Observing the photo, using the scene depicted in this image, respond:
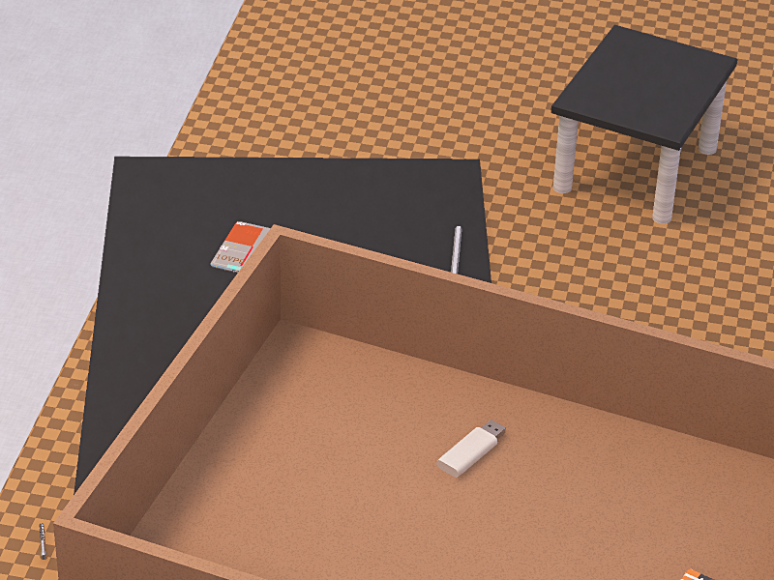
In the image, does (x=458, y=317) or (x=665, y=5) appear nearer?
(x=458, y=317)

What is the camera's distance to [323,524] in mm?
1360

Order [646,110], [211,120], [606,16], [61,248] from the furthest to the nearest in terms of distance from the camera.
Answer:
1. [61,248]
2. [606,16]
3. [211,120]
4. [646,110]

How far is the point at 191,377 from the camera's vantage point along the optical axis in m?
1.376

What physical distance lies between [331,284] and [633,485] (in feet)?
0.789

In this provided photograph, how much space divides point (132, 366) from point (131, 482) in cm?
15.9

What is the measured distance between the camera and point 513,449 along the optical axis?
1.416 m

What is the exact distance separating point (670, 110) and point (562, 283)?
149 mm

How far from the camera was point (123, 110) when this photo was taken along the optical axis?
275.9 centimetres

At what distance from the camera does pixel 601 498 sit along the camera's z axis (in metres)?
1.384

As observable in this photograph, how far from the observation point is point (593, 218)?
1613 mm

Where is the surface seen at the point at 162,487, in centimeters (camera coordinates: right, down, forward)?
(-13.8, 12.2, 137.9)

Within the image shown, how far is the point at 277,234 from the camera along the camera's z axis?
1463mm

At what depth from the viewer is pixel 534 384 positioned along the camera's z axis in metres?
1.456

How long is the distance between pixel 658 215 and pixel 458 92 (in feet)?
0.699

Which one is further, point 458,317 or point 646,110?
point 646,110

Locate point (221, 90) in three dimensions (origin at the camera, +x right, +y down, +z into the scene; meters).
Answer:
(-0.128, -0.154, 1.728)
